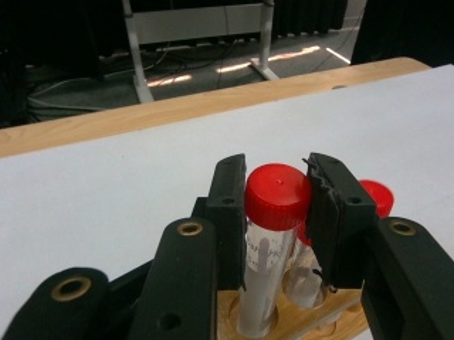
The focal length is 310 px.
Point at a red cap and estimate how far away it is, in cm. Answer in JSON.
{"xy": [278, 186], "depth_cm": 9.5}
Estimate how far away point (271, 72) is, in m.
1.857
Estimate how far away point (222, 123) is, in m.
0.409
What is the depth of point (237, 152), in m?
0.368
